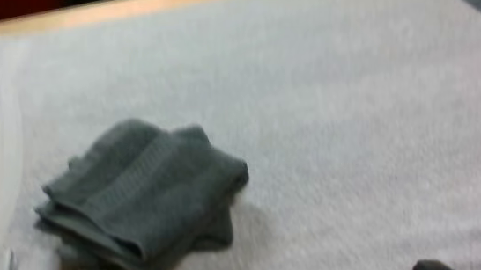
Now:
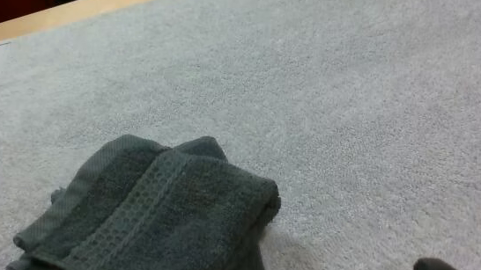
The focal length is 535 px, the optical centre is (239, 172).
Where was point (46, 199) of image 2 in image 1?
[63, 164]
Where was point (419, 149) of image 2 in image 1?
[359, 148]
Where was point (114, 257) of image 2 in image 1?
[119, 207]
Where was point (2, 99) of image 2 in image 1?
[26, 83]
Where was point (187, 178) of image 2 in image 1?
[178, 154]
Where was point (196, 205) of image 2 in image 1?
[184, 174]
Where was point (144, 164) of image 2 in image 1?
[146, 142]
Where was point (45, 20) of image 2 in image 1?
[64, 20]
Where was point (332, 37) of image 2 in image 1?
[304, 56]
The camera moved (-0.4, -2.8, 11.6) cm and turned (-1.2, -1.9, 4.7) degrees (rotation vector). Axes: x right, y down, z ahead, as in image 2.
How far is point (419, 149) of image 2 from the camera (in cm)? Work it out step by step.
In image 1: (359, 148)
Lens distortion: small
Corrected for the turn = (359, 148) rotated by (1.2, 1.9, -4.7) degrees = (375, 126)
Disparity in x = 375 - 419 = -44 px
Pixels from centre = 375 - 239 = 136 px
Depth = (focal length * move right - pixels from centre * move ahead) / disparity = (535 * (-0.4) - 136 * 11.6) / (-44) = (-214 - 1577.6) / (-44) = -1791.6 / (-44) = 40.7 cm
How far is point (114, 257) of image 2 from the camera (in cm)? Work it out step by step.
In image 1: (119, 207)
Lens distortion: small
Corrected for the turn = (119, 207) rotated by (1.2, 1.9, -4.7) degrees = (140, 204)
Disparity in y = 204 - 257 = -53 px
Pixels from centre = 204 - 172 = 32 px
Depth = (focal length * move down - pixels from centre * move ahead) / disparity = (535 * (-2.8) - 32 * 11.6) / (-53) = (-1498 - 371.2) / (-53) = -1869.2 / (-53) = 35.3 cm
